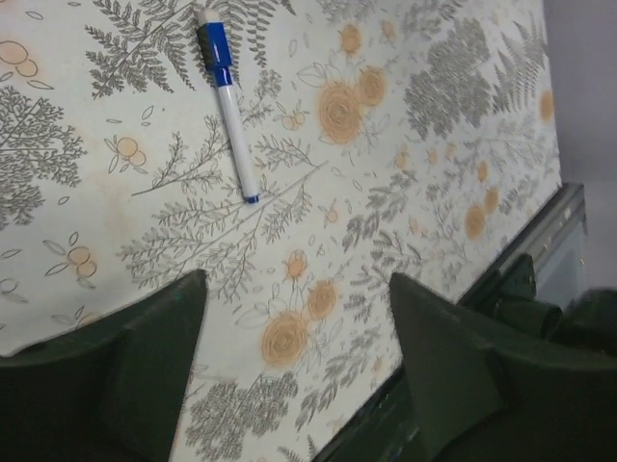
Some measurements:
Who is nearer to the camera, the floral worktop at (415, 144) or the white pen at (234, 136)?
the white pen
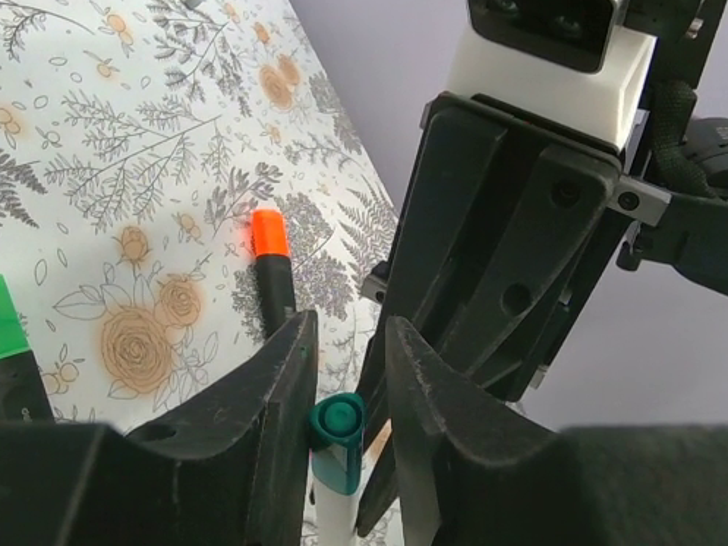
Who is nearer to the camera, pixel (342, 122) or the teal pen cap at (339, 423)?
the teal pen cap at (339, 423)
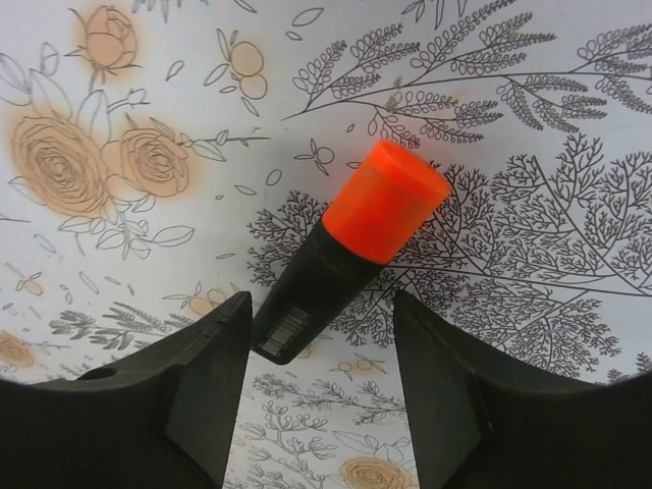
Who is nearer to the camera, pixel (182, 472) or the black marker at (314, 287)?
pixel (182, 472)
